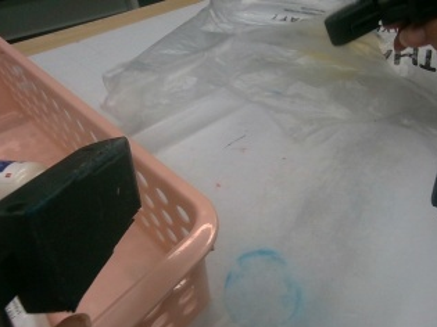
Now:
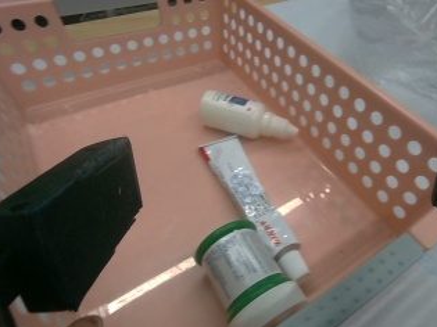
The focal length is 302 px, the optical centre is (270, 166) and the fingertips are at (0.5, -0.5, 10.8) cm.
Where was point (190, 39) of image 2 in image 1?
out of view
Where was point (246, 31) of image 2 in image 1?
[23, 87]
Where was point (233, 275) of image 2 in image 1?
out of view
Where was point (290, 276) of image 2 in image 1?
out of view
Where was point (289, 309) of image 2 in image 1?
out of view
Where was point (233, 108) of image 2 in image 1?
out of view
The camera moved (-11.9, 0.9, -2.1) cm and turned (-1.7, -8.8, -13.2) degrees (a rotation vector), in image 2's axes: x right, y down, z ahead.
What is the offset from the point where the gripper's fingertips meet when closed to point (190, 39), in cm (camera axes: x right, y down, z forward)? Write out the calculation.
In image 1: out of view, so can't triangulate
Estimated depth ≈ 30.4 cm
Right of the camera = (x - centre x) × depth / focal length = (190 - 270) × 30.4 / 302 = -8.1 cm
Down from the camera = (y - centre y) × depth / focal length = (39 - 166) × 30.4 / 302 = -12.8 cm
From the fingertips = (right, down, depth) - fingertips = (-8.1, -12.8, 30.4) - (0.5, -0.5, 10.8) = (-8.6, -12.3, 19.6) cm
Between the fingers? no
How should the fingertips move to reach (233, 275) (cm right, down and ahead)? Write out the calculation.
In image 1: out of view, so can't triangulate
Estimated depth ≈ 15.1 cm
Right of the camera = (x - centre x) × depth / focal length = (233 - 270) × 15.1 / 302 = -1.8 cm
Down from the camera = (y - centre y) × depth / focal length = (275 - 166) × 15.1 / 302 = 5.4 cm
From the fingertips = (right, down, depth) - fingertips = (-1.8, 5.4, 15.1) - (0.5, -0.5, 10.8) = (-2.3, 5.9, 4.3) cm
Between the fingers? no
